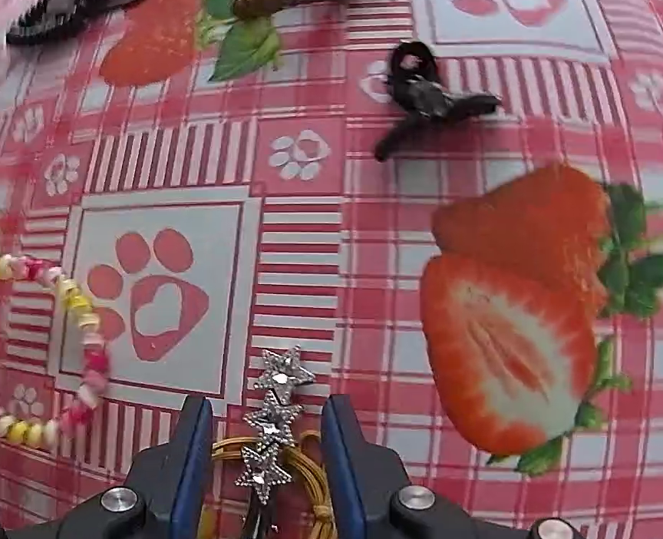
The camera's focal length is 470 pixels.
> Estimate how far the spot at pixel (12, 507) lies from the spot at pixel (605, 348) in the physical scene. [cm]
21.2 centimetres.
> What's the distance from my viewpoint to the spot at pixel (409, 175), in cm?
13.9 centimetres.
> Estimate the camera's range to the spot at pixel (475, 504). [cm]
11.4 centimetres.
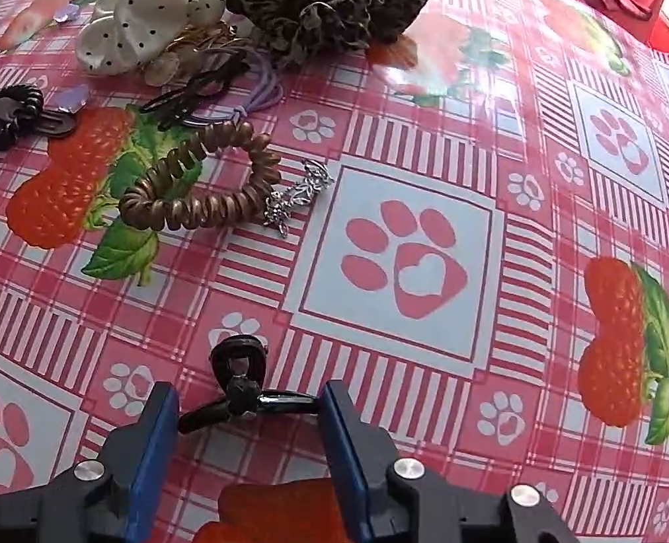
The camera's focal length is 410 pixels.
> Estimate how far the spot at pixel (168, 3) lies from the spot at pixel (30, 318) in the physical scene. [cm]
14.8 centimetres.
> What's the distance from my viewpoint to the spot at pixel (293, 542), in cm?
10.9 centimetres.
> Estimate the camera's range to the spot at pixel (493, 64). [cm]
19.4 centimetres.
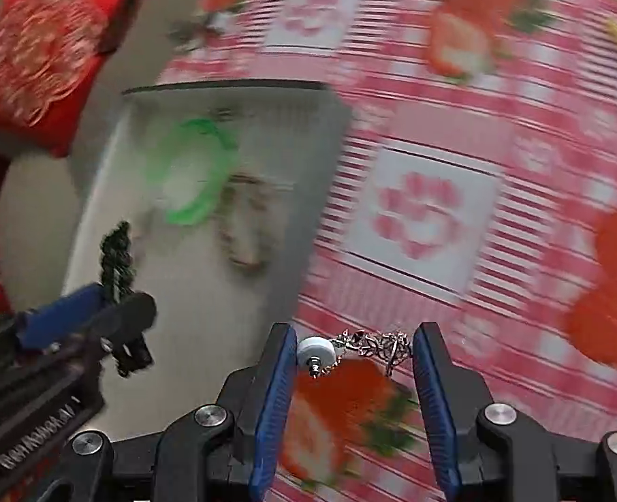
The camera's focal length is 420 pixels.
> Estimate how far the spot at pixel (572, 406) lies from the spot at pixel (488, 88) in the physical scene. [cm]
16.8 centimetres.
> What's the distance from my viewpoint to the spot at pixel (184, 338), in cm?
26.3 centimetres.
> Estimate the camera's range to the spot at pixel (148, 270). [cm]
29.2 centimetres.
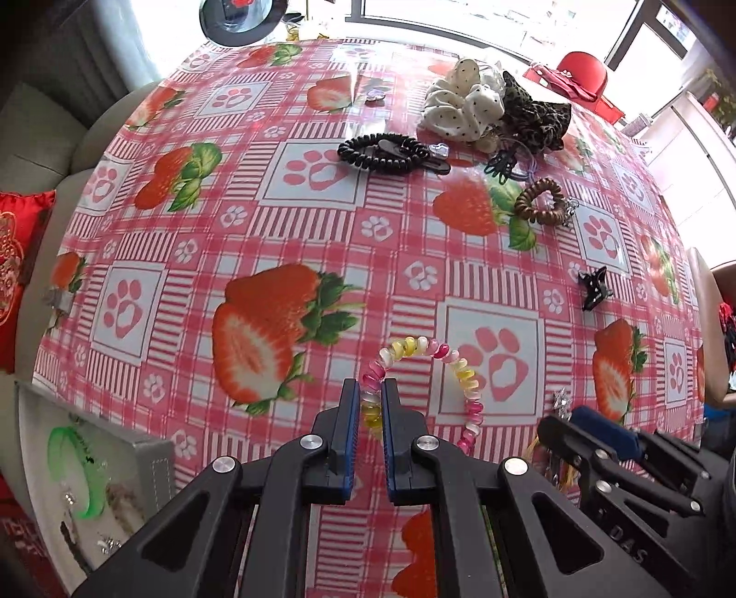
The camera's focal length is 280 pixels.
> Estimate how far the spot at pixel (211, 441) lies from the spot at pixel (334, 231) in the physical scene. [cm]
14.4 centimetres.
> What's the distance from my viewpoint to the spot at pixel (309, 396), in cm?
14.1 centimetres.
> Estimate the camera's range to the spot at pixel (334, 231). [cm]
16.7 centimetres.
